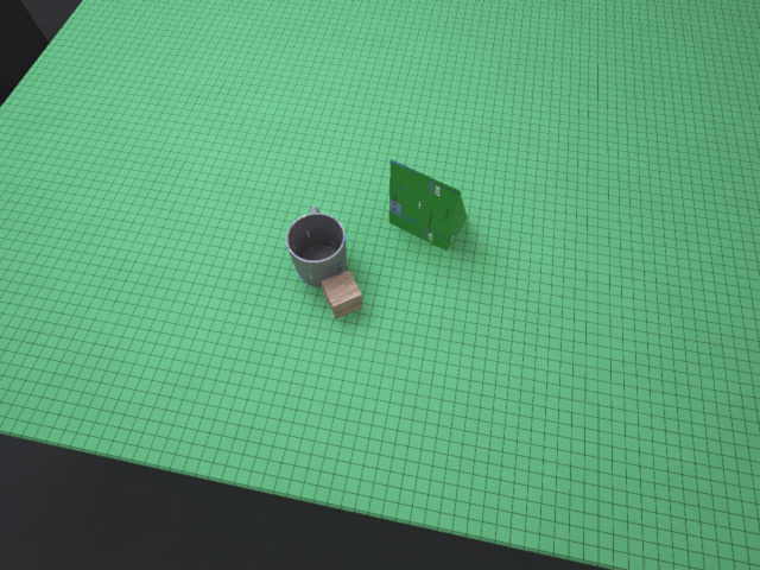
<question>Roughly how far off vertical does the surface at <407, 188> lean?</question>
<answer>0°.</answer>
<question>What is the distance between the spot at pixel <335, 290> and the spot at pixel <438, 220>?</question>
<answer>16.8 cm.</answer>
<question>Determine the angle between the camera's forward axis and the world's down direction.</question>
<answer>28°.</answer>
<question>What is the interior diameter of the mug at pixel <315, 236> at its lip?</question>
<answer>7.2 cm.</answer>
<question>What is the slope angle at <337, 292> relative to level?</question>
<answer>0°.</answer>
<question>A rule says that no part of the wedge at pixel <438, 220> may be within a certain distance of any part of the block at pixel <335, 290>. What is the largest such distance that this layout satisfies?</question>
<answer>11.7 cm.</answer>
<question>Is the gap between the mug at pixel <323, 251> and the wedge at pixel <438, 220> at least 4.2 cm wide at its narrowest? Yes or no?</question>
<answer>Yes.</answer>
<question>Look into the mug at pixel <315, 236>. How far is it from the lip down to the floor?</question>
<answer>7.2 cm.</answer>
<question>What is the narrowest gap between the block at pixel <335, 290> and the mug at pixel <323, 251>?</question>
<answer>0.7 cm.</answer>
